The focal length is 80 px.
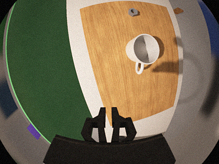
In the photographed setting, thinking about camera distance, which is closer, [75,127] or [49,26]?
[49,26]

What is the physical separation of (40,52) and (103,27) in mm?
423

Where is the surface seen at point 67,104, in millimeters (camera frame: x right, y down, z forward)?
(-356, 189, 561)

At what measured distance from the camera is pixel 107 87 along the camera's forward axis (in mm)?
295

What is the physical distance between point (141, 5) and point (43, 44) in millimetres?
606

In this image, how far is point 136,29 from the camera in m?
0.23

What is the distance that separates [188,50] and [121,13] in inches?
83.20

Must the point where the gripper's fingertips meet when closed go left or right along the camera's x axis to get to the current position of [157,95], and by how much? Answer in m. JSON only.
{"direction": "right", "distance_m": 0.232}

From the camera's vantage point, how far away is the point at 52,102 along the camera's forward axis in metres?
0.39

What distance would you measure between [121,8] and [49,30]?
56.7cm

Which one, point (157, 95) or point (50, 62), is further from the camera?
point (50, 62)

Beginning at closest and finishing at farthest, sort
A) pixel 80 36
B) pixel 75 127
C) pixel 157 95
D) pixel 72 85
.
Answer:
pixel 80 36, pixel 157 95, pixel 75 127, pixel 72 85

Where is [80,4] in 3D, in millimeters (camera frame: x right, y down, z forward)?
(-117, -314, 181)

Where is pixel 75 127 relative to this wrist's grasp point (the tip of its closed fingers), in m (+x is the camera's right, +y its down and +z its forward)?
(-0.310, 0.376, 0.457)

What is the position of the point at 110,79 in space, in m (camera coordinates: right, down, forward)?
(0.006, -0.008, 0.286)

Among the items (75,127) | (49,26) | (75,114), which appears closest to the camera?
(49,26)

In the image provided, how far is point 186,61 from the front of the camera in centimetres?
111.7

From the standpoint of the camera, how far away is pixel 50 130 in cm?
28.8

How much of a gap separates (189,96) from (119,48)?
111.94 inches

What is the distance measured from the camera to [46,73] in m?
0.38

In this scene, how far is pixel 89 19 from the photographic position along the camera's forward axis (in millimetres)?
208

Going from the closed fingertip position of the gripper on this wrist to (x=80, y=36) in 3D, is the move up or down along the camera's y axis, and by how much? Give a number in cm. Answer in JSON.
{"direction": "up", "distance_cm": 20.9}

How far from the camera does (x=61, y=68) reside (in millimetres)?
569

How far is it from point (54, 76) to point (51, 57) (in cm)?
14.6

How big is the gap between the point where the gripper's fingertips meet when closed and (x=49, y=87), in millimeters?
476

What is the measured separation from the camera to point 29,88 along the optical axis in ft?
0.76

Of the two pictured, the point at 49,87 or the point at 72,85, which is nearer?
the point at 49,87
